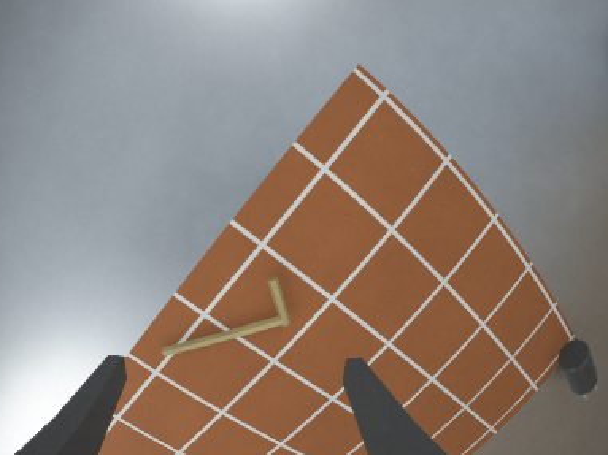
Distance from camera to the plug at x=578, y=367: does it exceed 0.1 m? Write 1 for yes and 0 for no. 1
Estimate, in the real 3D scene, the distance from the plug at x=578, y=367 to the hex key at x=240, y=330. 0.250 m.
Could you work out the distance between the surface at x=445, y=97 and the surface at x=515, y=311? 0.144 m.
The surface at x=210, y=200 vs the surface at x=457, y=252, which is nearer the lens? The surface at x=210, y=200.
